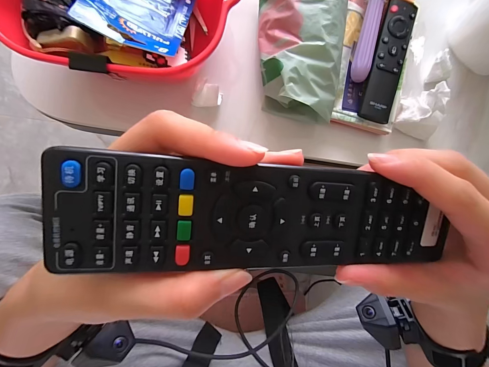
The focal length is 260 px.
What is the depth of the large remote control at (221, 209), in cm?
10.6
